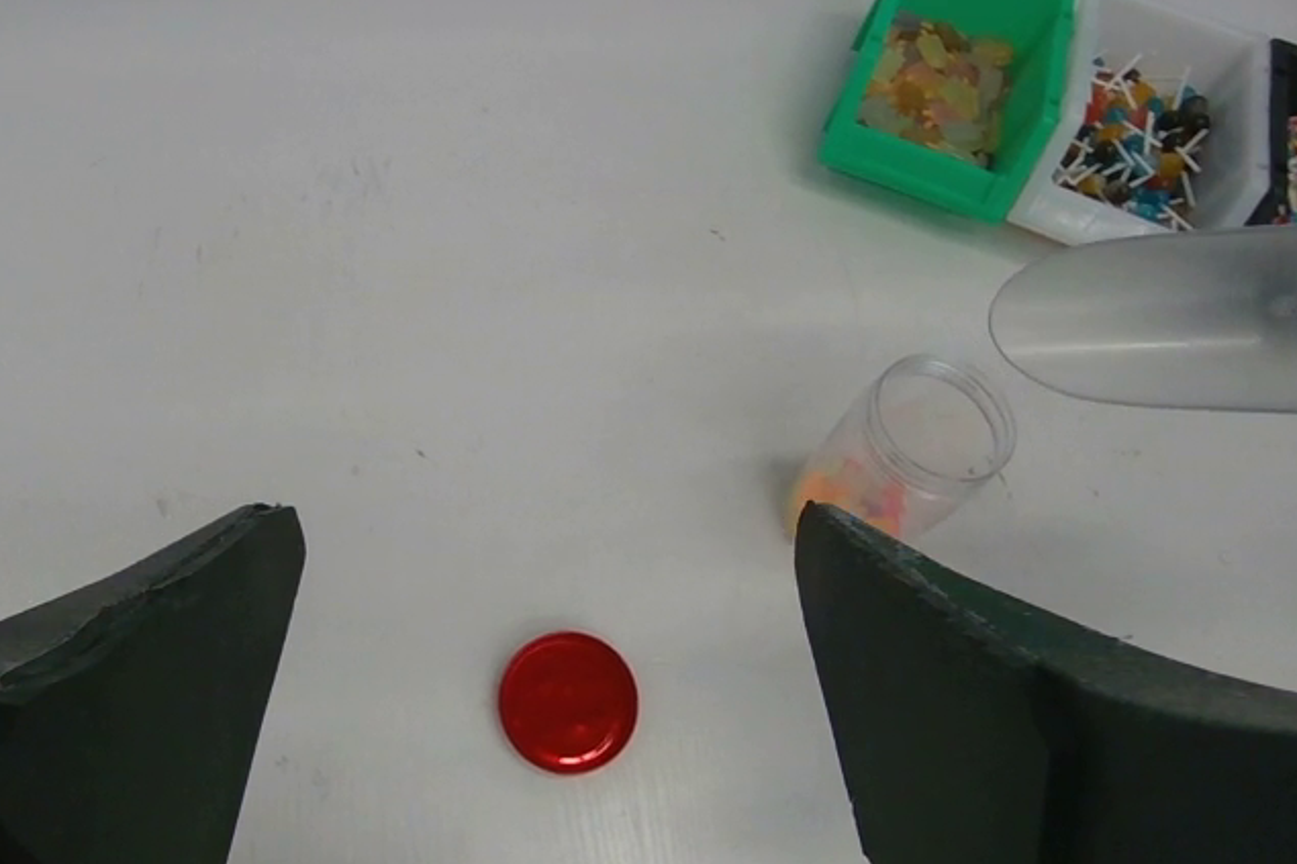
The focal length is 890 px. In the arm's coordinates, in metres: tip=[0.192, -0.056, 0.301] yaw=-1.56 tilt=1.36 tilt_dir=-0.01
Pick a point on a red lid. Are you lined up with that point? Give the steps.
Red lid: pixel (566, 693)
Where the gripper would land if lowered straight down: (501, 745)
Gap right in the picture ≈ 0.029 m
Gap up in the picture ≈ 0.023 m
Picture right, in the arm's axes = (cos(yaw), sin(yaw)) = (cos(-1.56), sin(-1.56)) = (0.011, -1.000)
Picture up, in the arm's axes = (-sin(yaw), cos(yaw)) = (1.000, 0.011)
Move = gap right × picture right + gap up × picture up = 0.029 × (0.011, -1.000) + 0.023 × (1.000, 0.011) = (0.023, -0.029) m
New position = tip + move = (0.192, -0.056) + (0.023, -0.029) = (0.215, -0.085) m
Length of the move = √(0.023² + (-0.029)²) = 0.037 m
Lined up (within 0.02 m)? 0.037 ≥ 0.02, so no
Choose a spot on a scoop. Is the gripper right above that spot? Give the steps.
Scoop: pixel (1222, 319)
Where the gripper would land if lowered straight down: (501, 745)
Gap right in the picture ≈ 0.215 m
Gap up in the picture ≈ 0.099 m
Picture right, in the arm's axes = (cos(yaw), sin(yaw)) = (cos(-1.56), sin(-1.56)) = (0.011, -1.000)
Picture up, in the arm's axes = (-sin(yaw), cos(yaw)) = (1.000, 0.011)
Move = gap right × picture right + gap up × picture up = 0.215 × (0.011, -1.000) + 0.099 × (1.000, 0.011) = (0.101, -0.214) m
New position = tip + move = (0.192, -0.056) + (0.101, -0.214) = (0.293, -0.270) m
Length of the move = √(0.101² + (-0.214)²) = 0.237 m
Lined up (within 0.02 m)? 0.237 ≥ 0.02, so no
